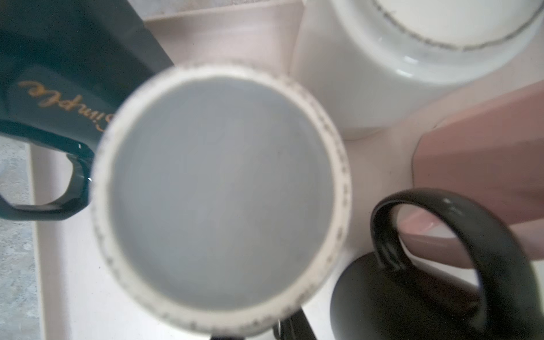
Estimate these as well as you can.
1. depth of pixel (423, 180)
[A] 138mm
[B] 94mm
A
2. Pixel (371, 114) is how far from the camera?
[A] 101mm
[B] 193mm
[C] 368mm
A
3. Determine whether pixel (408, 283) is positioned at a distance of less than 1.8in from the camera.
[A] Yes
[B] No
B
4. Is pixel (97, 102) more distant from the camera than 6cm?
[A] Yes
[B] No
A
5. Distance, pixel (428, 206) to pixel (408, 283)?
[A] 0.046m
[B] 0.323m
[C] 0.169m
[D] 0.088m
A
